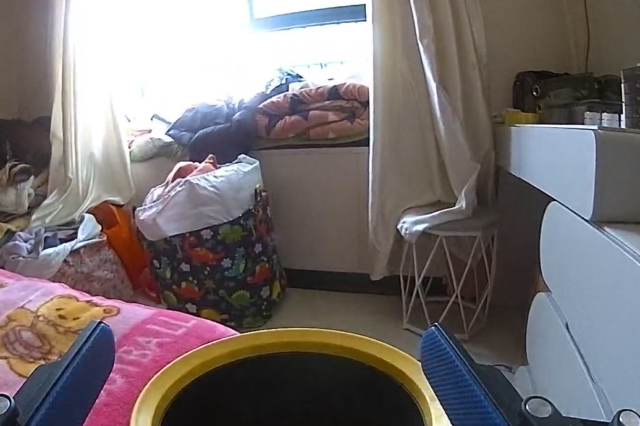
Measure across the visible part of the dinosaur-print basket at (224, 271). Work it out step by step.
Real span ≈ 50.5 cm
Edges: (163, 300), (276, 249)
Span in the image = √((276 − 163)² + (300 − 249)²) = 124 px
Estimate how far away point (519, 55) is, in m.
1.123
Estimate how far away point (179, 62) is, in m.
2.477
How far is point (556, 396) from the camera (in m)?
0.458
